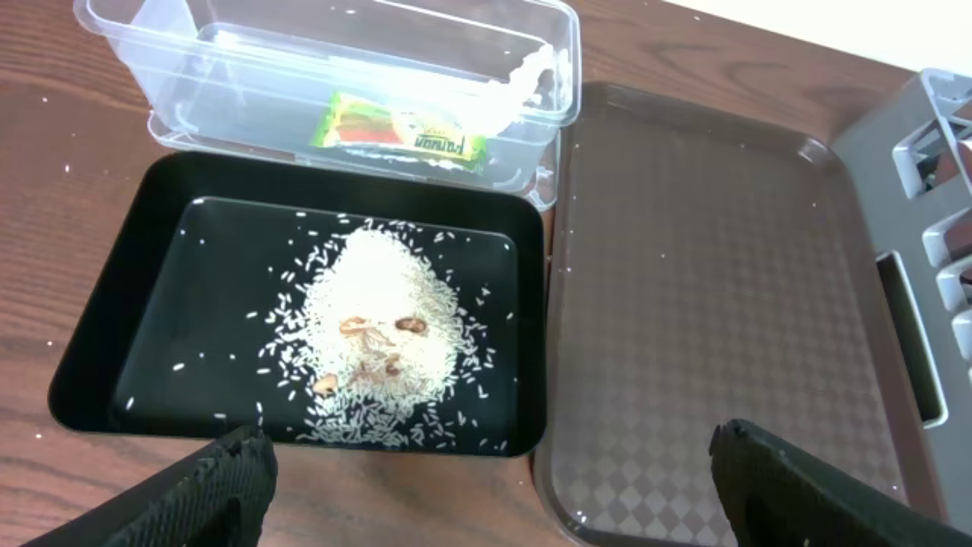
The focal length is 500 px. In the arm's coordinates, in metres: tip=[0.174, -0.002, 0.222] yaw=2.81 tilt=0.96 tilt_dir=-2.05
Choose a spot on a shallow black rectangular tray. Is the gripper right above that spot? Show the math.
Shallow black rectangular tray: at (214, 228)
Spot straight below the gripper: (408, 509)
Error right in the picture ≈ -0.153 m
Error up in the picture ≈ 0.181 m
Picture right, in the arm's axes = (cos(yaw), sin(yaw)) = (cos(2.81), sin(2.81)) = (-0.946, 0.326)
Picture up, in the arm's axes = (-sin(yaw), cos(yaw)) = (-0.326, -0.946)
Move = error right * picture right + error up * picture up = -0.153 * (-0.946, 0.326) + 0.181 * (-0.326, -0.946) = (0.086, -0.221) m
Goal = tip + move = (0.174, -0.002) + (0.086, -0.221) = (0.260, -0.223) m
Length of the move = sqrt(0.086^2 + (-0.221)^2) = 0.237 m
Lined up (within 0.02 m)? 0.237 >= 0.02, so no
